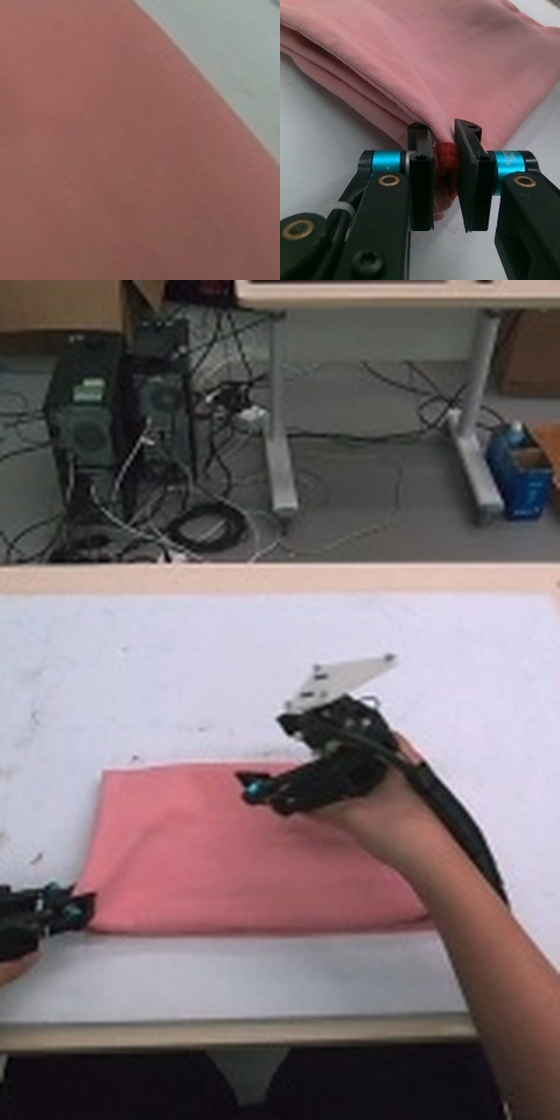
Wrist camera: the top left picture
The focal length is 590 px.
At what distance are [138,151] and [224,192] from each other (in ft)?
0.100

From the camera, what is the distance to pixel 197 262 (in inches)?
6.75

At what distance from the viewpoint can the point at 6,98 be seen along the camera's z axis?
7.98 inches

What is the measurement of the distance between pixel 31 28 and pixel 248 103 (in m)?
0.084

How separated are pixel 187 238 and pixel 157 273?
0.014 meters

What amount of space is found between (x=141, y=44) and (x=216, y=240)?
79mm

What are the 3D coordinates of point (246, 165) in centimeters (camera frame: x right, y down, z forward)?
(3.4, 0.8, 18.7)

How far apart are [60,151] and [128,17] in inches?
2.44

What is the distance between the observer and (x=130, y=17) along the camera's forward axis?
8.69 inches

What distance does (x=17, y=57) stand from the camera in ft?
0.691

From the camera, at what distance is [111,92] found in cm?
20.4

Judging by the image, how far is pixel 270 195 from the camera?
18.2 centimetres

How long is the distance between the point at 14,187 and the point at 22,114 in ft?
0.090

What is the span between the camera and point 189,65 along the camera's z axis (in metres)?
0.209

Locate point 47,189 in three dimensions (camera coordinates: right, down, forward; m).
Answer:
(-0.029, 0.015, 0.185)

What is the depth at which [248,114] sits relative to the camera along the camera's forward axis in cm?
19.9

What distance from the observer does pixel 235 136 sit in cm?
19.3

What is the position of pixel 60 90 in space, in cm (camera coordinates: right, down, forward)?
(-2.8, -1.8, 20.5)
